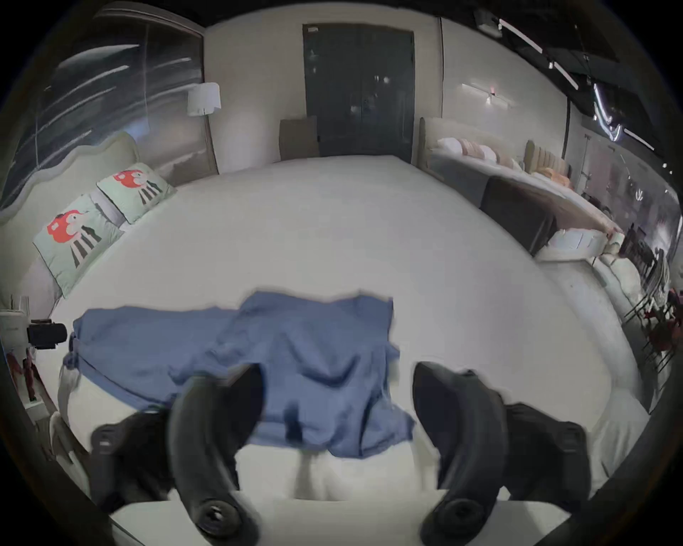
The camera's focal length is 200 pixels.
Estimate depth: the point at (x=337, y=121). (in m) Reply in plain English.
2.15 metres from the camera.
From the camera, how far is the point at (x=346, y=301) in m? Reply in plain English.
I'd estimate 0.25 metres.
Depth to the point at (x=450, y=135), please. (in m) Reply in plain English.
I'd estimate 2.07 metres.
